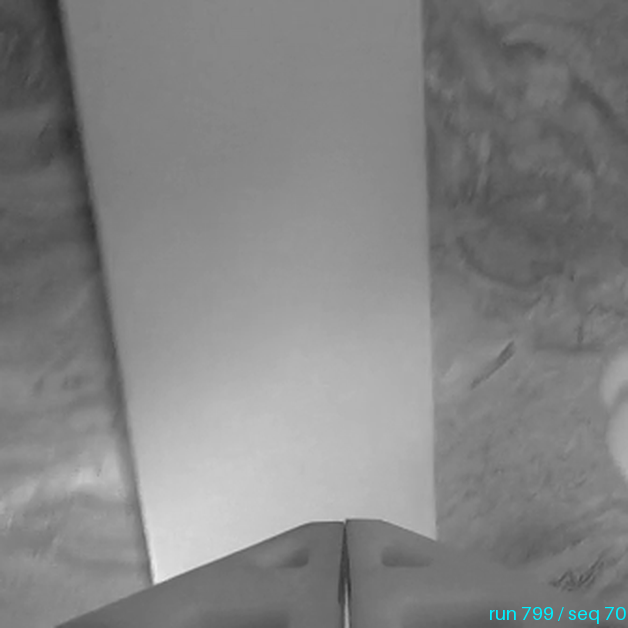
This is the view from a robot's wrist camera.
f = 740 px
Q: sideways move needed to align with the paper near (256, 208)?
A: Left by 0.8 inches
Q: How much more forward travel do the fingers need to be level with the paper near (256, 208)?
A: 3.6 inches
